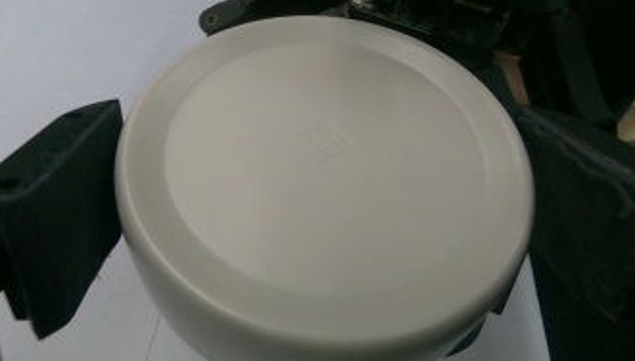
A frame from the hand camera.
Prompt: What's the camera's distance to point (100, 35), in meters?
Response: 0.317 m

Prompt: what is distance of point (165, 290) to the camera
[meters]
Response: 0.067 m

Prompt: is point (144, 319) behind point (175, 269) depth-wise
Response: yes

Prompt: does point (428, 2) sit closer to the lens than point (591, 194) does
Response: no

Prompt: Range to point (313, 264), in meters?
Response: 0.068 m

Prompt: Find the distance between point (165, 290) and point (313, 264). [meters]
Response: 0.024 m

